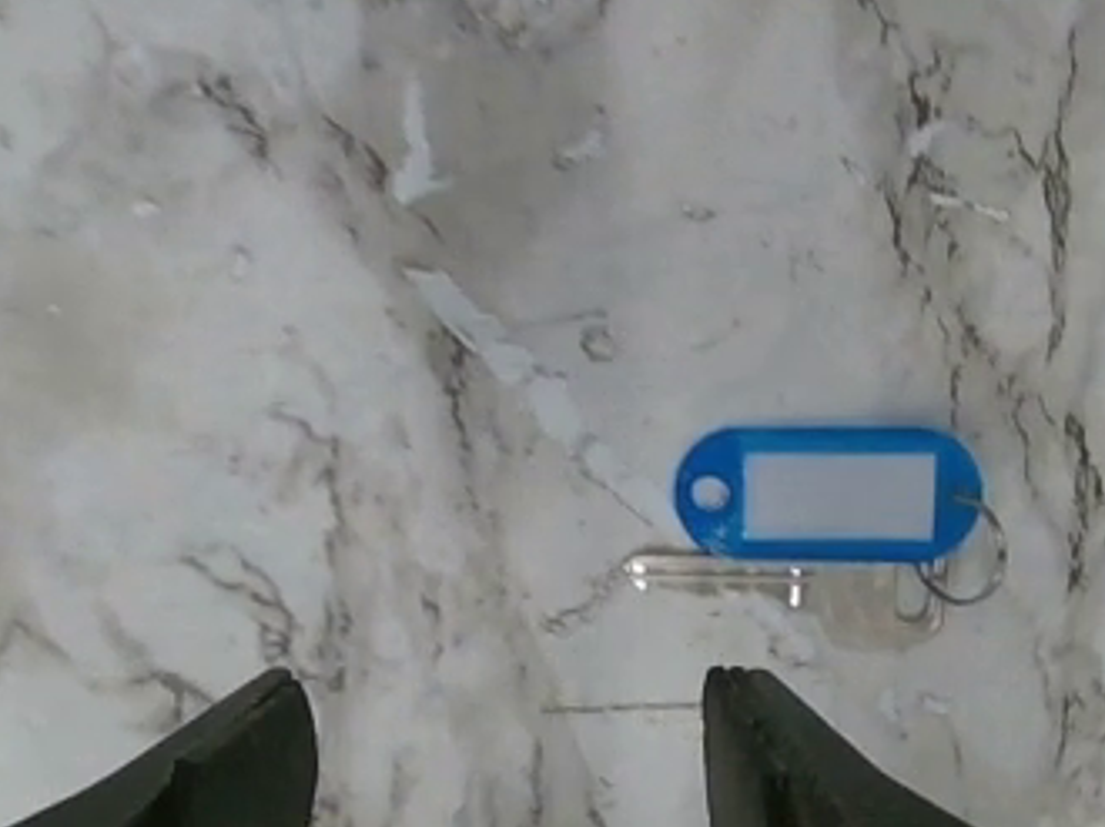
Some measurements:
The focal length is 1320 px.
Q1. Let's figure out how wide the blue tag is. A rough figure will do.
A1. Approximately 2 centimeters.

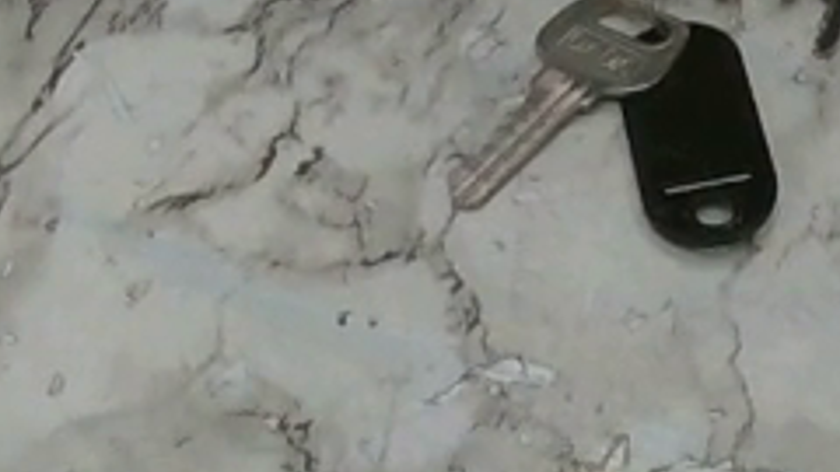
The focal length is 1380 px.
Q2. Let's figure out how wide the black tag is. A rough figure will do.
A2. Approximately 2 centimeters.

